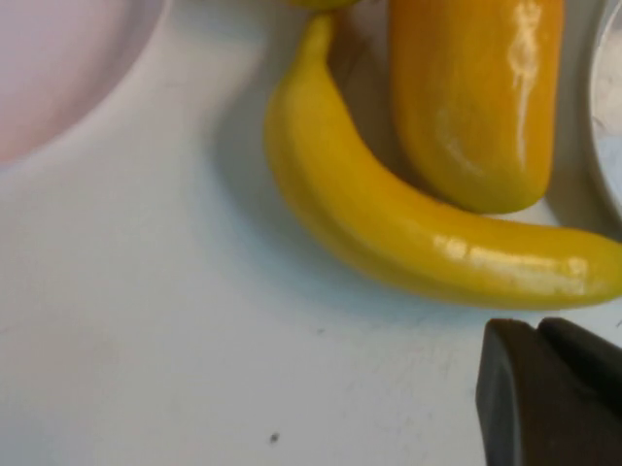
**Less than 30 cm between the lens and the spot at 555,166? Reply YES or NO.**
YES.

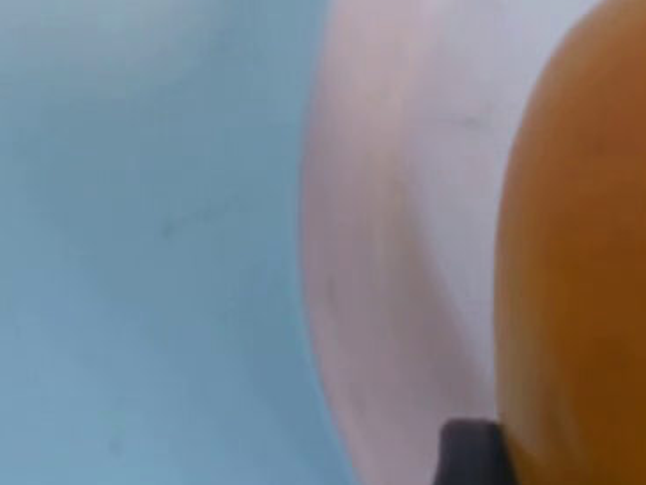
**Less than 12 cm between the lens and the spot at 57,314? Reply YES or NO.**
NO.

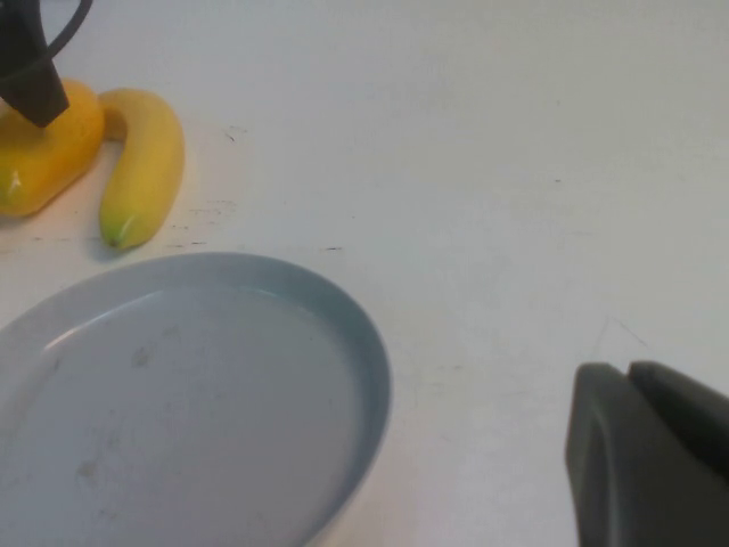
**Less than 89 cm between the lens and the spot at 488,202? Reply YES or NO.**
YES.

